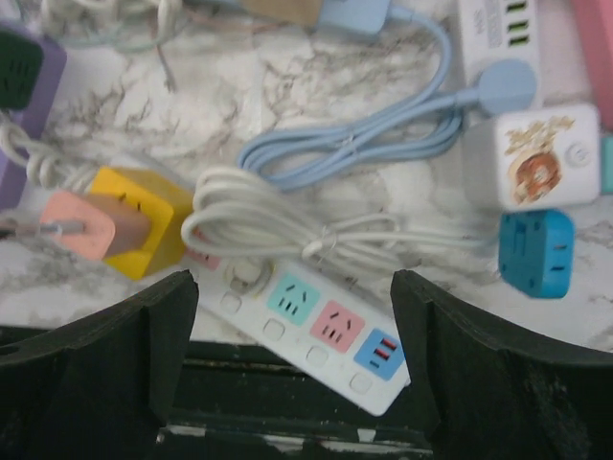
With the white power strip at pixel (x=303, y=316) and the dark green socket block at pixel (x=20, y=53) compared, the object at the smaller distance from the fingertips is the white power strip.
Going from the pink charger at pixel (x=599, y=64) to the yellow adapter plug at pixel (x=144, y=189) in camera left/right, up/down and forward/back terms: 31.3 centimeters left, 9.1 centimeters down and 2.1 centimeters back.
